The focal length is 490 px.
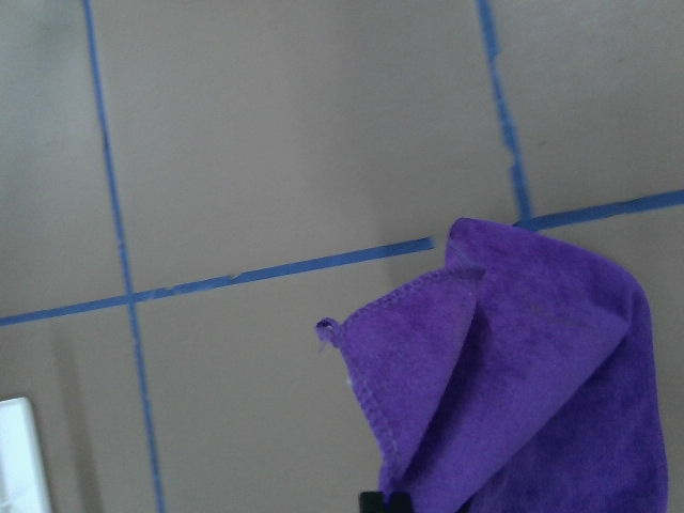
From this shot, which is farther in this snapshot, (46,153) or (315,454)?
(46,153)

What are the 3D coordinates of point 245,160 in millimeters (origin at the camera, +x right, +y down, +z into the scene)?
(-91, -88, 461)

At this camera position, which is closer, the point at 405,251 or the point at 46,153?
the point at 405,251

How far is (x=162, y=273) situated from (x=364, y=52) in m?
0.29

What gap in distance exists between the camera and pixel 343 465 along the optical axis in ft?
1.38

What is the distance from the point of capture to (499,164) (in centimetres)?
37.0

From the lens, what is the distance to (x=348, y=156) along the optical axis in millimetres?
419

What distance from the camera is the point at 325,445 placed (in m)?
0.43

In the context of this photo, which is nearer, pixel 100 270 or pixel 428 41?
pixel 428 41

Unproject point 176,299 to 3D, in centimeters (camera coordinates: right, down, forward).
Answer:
(-16.6, 4.5, 49.3)

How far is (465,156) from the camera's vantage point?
380 millimetres

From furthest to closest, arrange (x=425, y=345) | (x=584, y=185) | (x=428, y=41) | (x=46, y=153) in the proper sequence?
(x=46, y=153) → (x=428, y=41) → (x=584, y=185) → (x=425, y=345)

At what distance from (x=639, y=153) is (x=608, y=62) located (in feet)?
0.22

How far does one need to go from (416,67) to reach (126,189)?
32.2 centimetres

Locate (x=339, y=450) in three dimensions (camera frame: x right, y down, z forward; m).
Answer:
(-0.003, 0.168, 0.423)

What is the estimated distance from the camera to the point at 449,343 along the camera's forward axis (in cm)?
23.2

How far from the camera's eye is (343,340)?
0.24 m

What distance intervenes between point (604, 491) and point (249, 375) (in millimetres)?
295

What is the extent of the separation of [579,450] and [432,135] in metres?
0.25

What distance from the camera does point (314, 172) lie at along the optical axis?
1.418 ft

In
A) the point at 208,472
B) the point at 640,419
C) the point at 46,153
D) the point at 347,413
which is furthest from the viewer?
the point at 46,153

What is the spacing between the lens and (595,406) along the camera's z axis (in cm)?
31.9

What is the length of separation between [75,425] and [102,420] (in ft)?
0.14
